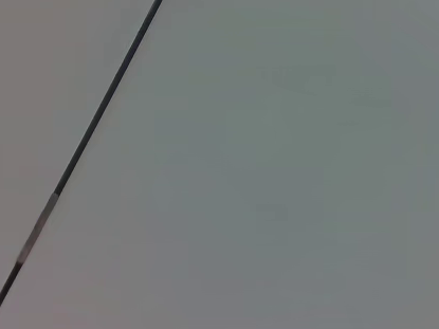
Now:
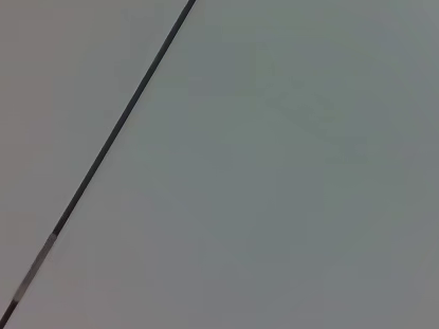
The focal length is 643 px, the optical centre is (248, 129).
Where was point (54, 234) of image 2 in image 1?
[56, 193]
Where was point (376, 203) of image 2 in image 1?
[386, 151]
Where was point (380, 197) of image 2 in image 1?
[391, 145]
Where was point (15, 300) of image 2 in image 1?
[19, 262]
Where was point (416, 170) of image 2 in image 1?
[428, 116]
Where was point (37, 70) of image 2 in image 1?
[28, 25]
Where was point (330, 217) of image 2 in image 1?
[339, 167]
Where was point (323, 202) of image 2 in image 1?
[331, 152]
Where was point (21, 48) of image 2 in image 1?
[10, 2]
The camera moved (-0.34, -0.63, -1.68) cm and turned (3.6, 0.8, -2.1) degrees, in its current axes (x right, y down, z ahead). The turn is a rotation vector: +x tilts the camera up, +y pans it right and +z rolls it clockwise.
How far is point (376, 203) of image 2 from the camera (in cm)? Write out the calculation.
Match in image 1: (386, 151)
Lens distortion: small
Corrected for the turn = (386, 151) rotated by (-3.6, -0.8, 2.1) degrees = (376, 196)
Parallax in y = 196 - 203 = -7 px, too small to triangulate
Depth ~ 45.3 cm
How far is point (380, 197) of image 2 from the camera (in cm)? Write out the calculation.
Match in image 1: (391, 145)
Lens distortion: small
Corrected for the turn = (391, 145) rotated by (-3.6, -0.8, 2.1) degrees = (381, 191)
Parallax in y = 191 - 197 = -6 px, too small to triangulate
Depth ~ 45.4 cm
